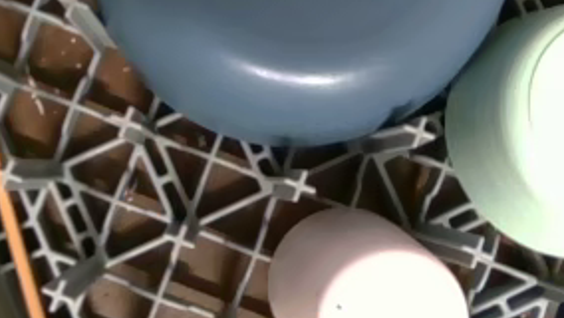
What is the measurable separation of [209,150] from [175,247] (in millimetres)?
53

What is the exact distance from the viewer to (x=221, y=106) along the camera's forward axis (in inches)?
10.70

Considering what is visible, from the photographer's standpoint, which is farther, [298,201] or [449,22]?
[298,201]

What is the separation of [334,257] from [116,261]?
125 millimetres

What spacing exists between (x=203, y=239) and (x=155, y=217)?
2.9 cm

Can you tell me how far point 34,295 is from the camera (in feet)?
1.028

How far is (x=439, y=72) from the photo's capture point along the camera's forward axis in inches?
10.87

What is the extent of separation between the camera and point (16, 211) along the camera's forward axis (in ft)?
1.053

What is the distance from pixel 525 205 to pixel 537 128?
0.113 ft

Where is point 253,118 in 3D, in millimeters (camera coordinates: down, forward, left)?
(-17, 273, 13)

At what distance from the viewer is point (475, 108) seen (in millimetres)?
293

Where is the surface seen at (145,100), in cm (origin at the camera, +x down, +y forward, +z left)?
(-3.2, 34.0, 7.4)

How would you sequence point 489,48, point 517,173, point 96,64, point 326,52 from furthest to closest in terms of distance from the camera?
point 96,64, point 489,48, point 517,173, point 326,52

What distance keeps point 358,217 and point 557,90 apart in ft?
0.331

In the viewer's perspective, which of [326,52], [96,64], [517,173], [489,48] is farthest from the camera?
[96,64]

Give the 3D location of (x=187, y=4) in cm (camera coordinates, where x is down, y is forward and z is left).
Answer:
(-6.1, 24.9, 3.8)

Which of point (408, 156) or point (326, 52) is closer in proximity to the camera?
point (326, 52)

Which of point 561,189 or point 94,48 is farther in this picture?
point 94,48

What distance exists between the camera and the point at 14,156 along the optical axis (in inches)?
13.03

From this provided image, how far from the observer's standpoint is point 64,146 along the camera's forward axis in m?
0.325

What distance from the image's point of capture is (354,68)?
0.845ft

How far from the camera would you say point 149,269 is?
1.104 ft
